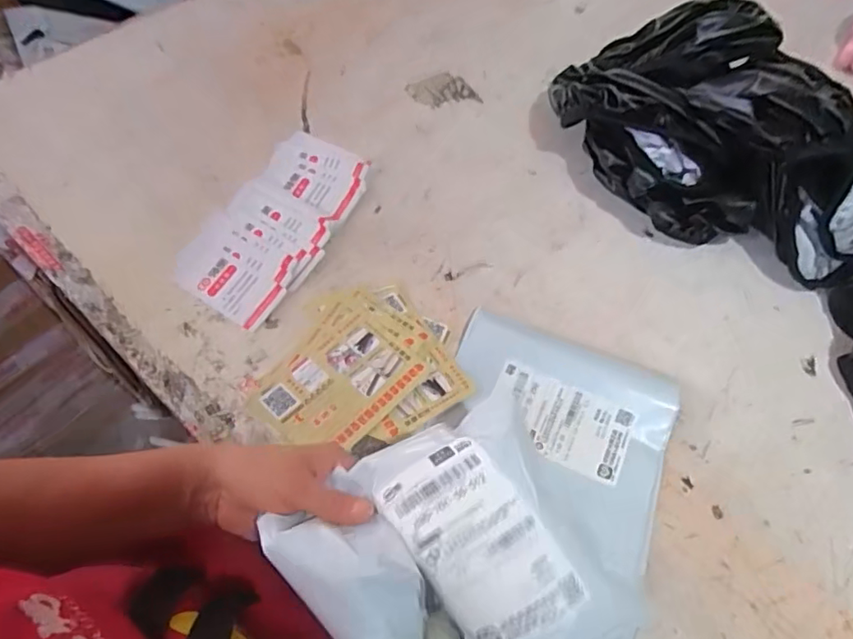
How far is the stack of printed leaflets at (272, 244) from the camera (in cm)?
60.1
